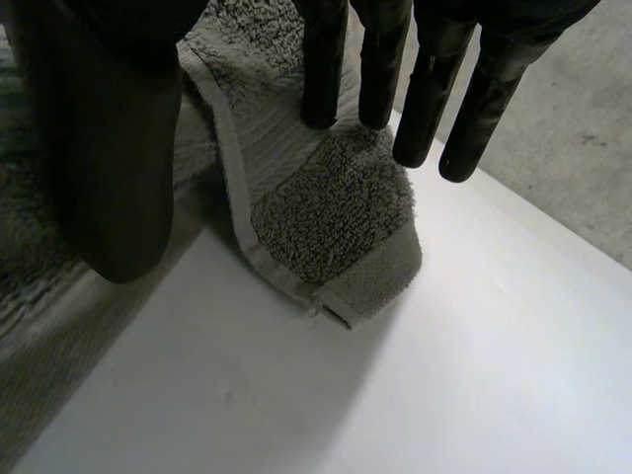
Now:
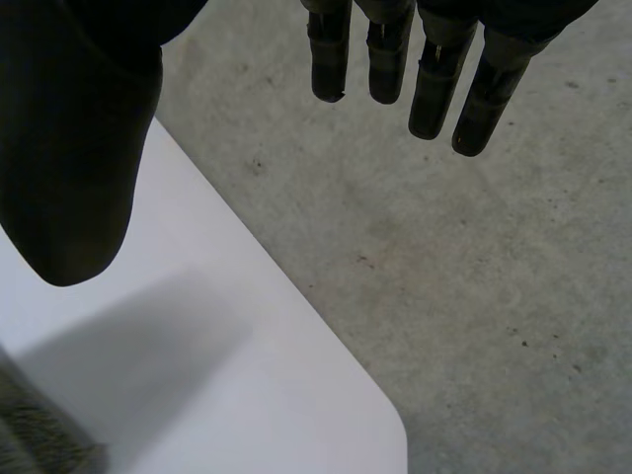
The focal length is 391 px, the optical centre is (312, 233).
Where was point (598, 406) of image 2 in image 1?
out of view
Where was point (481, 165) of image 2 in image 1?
out of view
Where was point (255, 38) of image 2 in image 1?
out of view
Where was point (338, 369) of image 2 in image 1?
[594, 258]
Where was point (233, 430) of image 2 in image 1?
[547, 287]
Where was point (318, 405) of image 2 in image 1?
[599, 282]
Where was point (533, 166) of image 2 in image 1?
out of view
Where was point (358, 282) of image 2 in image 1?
[589, 166]
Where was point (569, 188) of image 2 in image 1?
out of view
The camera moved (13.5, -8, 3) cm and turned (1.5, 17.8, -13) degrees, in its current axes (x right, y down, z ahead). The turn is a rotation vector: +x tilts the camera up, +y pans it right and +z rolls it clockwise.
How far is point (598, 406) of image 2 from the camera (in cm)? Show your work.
Match in image 1: out of view, so can't triangulate
Depth ≈ 52.8 cm
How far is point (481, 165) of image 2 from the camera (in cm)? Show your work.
Match in image 1: out of view, so can't triangulate
Depth ≈ 50.1 cm
